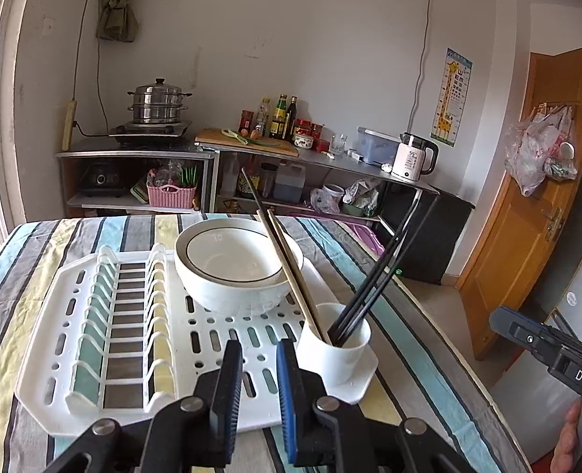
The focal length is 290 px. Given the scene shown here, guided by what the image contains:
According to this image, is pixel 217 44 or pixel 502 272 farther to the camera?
pixel 502 272

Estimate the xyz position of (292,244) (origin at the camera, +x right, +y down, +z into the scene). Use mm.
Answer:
(2, 11, 374)

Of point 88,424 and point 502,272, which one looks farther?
point 502,272

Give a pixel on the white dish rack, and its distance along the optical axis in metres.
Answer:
[73, 307], 0.274 metres

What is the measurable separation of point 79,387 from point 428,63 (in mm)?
2107

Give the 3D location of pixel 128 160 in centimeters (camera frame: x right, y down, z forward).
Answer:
(-76.1, -39.0, 119.8)

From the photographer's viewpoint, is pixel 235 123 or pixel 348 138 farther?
pixel 348 138

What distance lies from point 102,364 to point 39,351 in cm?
8.0

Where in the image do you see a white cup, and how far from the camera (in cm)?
(336, 359), 24.9 cm

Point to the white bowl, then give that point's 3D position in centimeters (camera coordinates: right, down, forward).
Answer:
(233, 256), at (-7.4, 2.6, 37.0)

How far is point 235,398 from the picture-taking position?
0.263 feet

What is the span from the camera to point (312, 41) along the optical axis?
135.3 centimetres

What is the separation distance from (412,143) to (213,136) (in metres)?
0.93

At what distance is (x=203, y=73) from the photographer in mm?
1345

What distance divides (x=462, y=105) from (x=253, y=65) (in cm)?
141.5

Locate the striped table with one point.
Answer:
(3,373)

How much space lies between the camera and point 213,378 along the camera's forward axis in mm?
87

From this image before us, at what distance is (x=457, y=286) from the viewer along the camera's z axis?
2008mm

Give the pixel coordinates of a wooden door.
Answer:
[543,213]

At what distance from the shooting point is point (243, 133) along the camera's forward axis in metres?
1.31

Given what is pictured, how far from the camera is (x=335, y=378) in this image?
0.26 metres

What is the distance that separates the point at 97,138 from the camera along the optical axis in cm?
115.9
